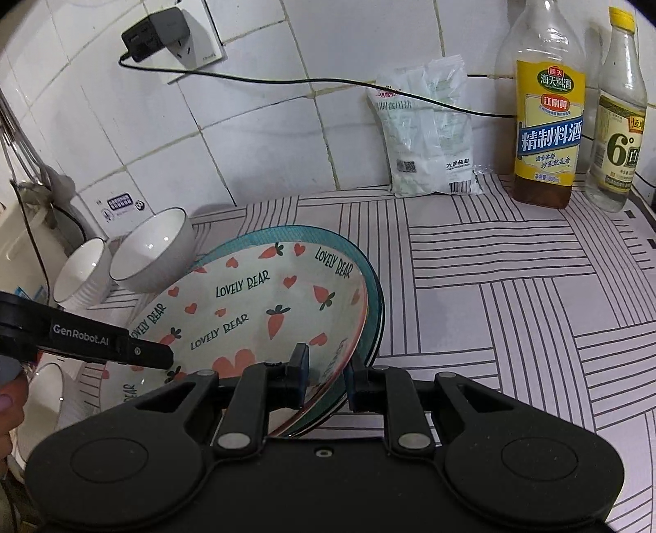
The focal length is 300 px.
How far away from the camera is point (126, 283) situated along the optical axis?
27.5 cm

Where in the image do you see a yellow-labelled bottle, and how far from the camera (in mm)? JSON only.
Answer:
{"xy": [545, 122], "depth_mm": 200}

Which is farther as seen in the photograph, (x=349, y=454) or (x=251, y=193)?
(x=251, y=193)

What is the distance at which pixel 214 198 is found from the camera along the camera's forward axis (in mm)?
408

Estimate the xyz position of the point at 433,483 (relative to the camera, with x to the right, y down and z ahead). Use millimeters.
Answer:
(20, 36, 45)

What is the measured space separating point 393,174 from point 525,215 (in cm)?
15.1

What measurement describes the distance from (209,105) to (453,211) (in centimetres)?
30.4

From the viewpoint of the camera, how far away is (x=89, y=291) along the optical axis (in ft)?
1.058

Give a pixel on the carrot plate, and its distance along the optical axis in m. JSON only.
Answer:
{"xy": [254, 303], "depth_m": 0.225}

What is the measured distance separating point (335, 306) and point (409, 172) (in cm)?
18.6

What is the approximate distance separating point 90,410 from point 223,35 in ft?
1.415

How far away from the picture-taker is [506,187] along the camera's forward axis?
0.302 m

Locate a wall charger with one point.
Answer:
(160, 32)

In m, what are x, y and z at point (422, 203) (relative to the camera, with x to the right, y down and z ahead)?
(0.108, -0.088, 0.313)

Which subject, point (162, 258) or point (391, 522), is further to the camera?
point (162, 258)

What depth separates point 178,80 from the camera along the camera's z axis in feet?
0.893

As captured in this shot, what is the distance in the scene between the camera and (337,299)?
0.604 feet

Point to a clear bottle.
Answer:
(618, 122)

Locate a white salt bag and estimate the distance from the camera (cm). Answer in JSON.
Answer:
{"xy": [426, 131], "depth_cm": 25.6}

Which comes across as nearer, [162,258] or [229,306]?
[229,306]

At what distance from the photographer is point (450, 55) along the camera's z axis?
23.0 centimetres

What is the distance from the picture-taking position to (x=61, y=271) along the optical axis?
35.1cm

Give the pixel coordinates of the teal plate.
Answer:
[371,295]
